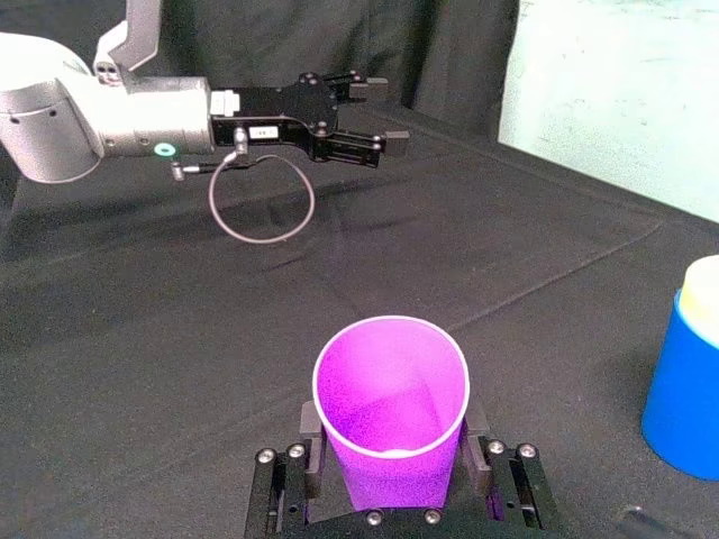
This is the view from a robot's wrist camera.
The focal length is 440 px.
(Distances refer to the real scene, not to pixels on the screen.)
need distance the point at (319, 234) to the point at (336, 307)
They're about 114 mm apart.
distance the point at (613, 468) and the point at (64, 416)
303 mm or so.
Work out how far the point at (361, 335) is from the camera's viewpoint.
Roughly 177 mm.
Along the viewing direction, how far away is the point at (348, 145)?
It's about 330 mm away.
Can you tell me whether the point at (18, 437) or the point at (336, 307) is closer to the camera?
It looks like the point at (18, 437) is nearer.
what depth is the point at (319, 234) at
Depth: 424 mm.
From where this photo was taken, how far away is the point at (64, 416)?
Its depth is about 258 mm.
